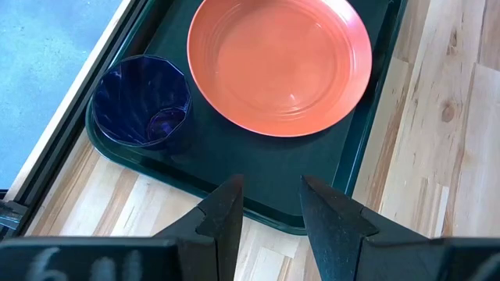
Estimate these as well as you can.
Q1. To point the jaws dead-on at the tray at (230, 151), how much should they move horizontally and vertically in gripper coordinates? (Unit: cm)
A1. It's 4.0 cm to the left and 7.2 cm down in the gripper's frame.

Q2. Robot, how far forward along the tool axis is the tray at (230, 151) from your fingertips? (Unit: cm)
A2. Around 21.8 cm forward.

